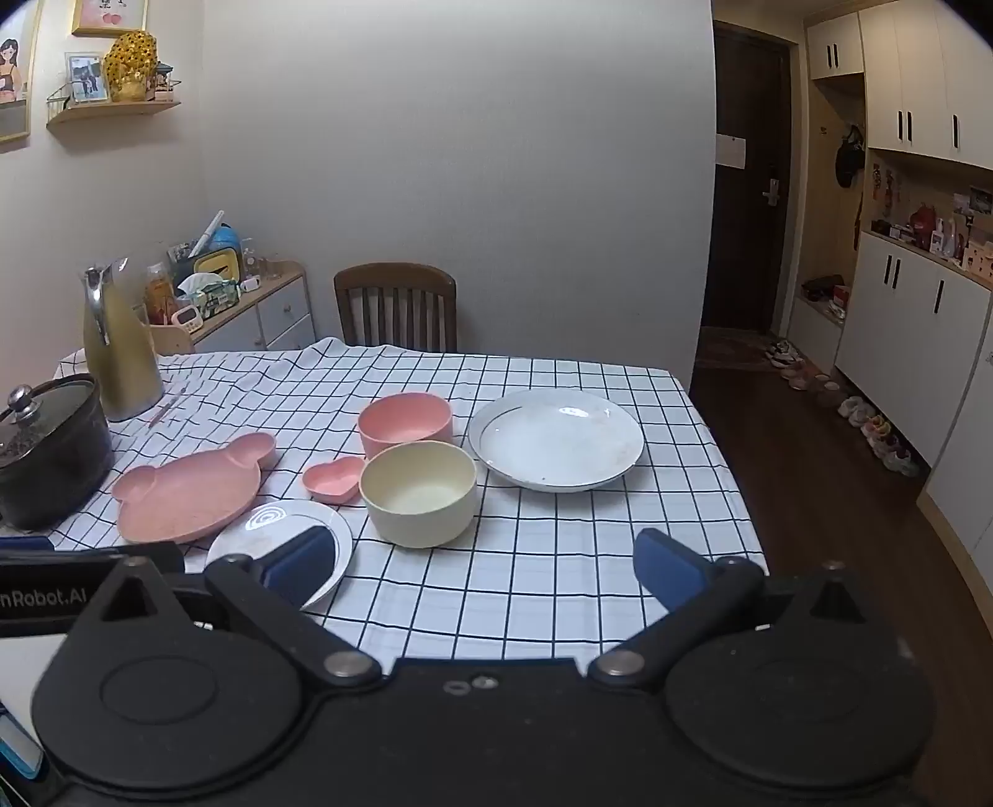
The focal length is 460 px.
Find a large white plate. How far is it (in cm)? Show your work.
Position in the image: (557, 441)
Opposite edges: (469, 440), (643, 440)
Apparent size = 643 − 469 = 174 px
Real size ≈ 20.3 cm
Depth = focal length × real size ÷ apparent size = 460 × 20.3 ÷ 174 = 53.7 cm
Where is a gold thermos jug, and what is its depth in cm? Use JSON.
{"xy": [115, 337], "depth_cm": 60.4}
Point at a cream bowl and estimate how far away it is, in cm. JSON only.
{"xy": [419, 488], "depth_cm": 48.9}
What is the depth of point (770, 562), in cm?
124.1
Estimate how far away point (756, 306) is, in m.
2.738
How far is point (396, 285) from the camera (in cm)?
134.7
